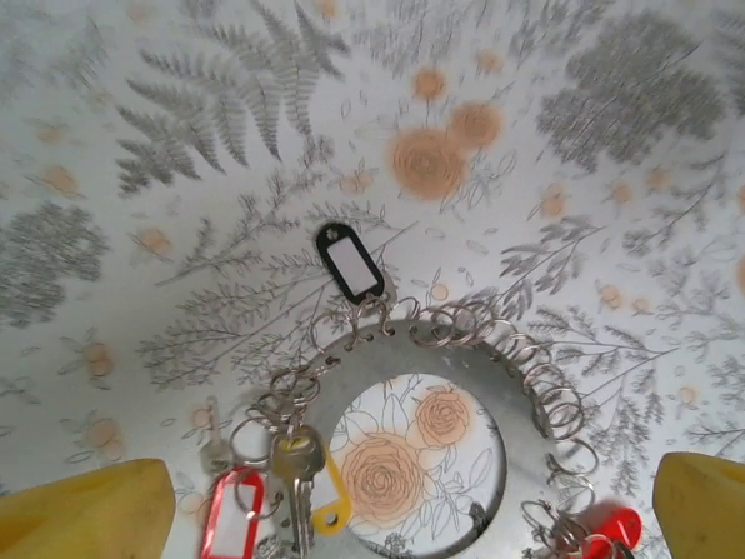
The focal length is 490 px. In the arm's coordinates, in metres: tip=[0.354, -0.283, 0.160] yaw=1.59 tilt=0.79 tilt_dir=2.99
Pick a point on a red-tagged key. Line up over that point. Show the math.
Red-tagged key: at (230, 534)
Where the gripper would land: (360, 470)
Gap right in the picture ~ -0.058 m
Gap up in the picture ~ -0.027 m
Picture right, in the arm's axes = (cos(yaw), sin(yaw)) = (cos(1.59), sin(1.59)) = (-0.019, 1.000)
Picture up, in the arm's axes = (-sin(yaw), cos(yaw)) = (-1.000, -0.019)
Move = gap right * picture right + gap up * picture up = -0.058 * (-0.019, 1.000) + (-0.027) * (-1.000, -0.019) = (0.028, -0.057) m
Target = tip + move = (0.354, -0.283) + (0.028, -0.057) = (0.382, -0.340) m
Length of the move = sqrt(0.028**2 + (-0.057)**2) = 0.064 m
Lined up to begin with (within 0.02 m)? 0.064 >= 0.02, so no
